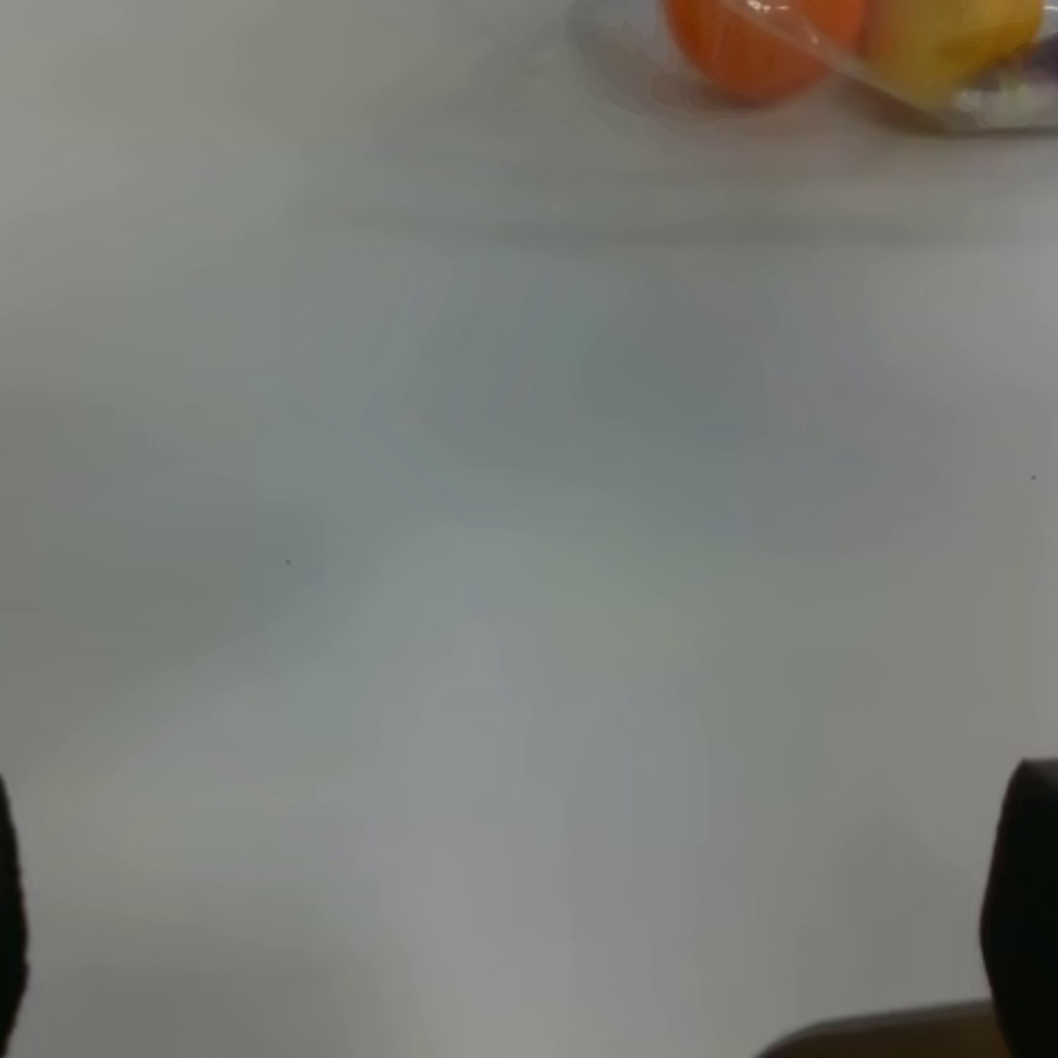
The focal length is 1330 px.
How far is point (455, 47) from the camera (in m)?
0.589
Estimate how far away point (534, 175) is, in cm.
54.5
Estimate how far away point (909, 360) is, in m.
0.501
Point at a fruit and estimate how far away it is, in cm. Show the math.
Pixel: (924, 45)
Endpoints: (865, 54), (1012, 54)
Span in the image = 1012 - 865 = 147 px
Real span ≈ 5.3 cm
Depth = focal length × real span / span in the image = 1330 × 5.3 / 147 = 48.0 cm
